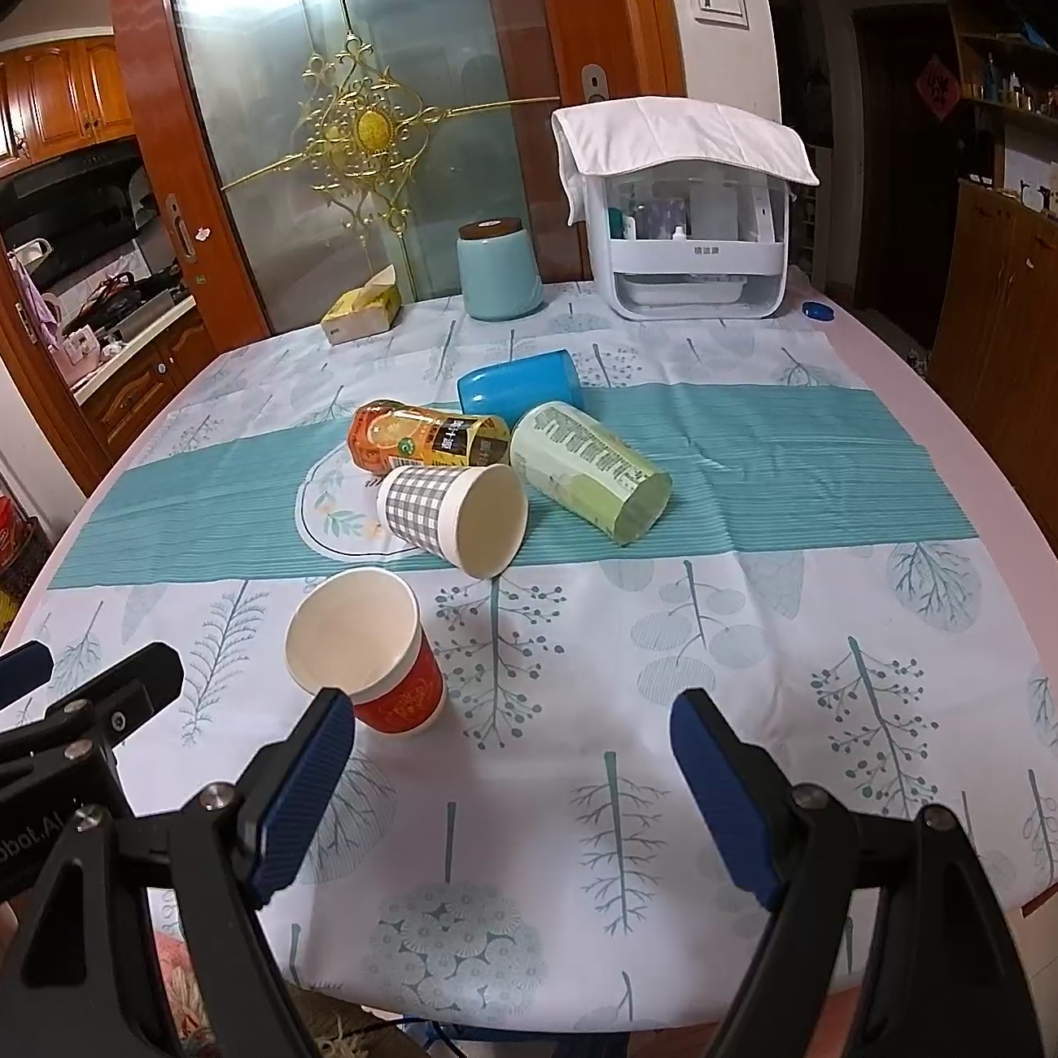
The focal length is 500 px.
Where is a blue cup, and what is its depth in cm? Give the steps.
Pixel: (512, 387)
Edges: (461, 406), (577, 377)
Span in pixels = sqrt((577 - 461)^2 + (406 - 377)^2) = 120 px
Real span: about 9.8 cm
Distance = focal length * real span / span in pixels = 500 * 9.8 / 120 = 40.8 cm
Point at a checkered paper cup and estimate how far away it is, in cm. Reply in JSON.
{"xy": [467, 516], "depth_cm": 29.0}
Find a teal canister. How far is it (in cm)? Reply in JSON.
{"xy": [494, 251], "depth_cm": 55.2}
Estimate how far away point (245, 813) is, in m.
0.07
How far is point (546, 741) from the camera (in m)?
0.25
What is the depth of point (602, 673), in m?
0.27
